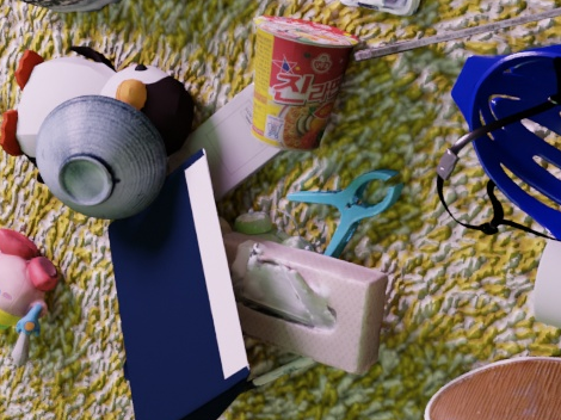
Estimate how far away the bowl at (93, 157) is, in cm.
107.2
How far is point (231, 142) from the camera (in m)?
1.124
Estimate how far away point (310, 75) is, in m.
0.989
